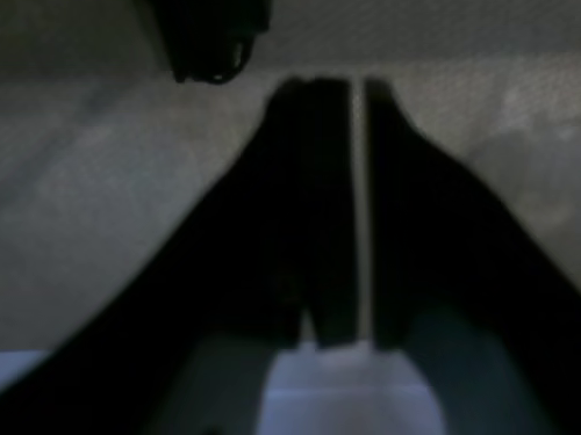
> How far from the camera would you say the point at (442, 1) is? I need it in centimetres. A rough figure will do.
64 centimetres
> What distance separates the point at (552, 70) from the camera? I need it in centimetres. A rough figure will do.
70 centimetres
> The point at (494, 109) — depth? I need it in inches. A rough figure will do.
30 inches
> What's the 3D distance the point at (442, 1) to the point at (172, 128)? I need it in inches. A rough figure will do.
14 inches
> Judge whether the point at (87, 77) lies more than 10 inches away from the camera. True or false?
true
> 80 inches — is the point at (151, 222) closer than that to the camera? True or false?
true
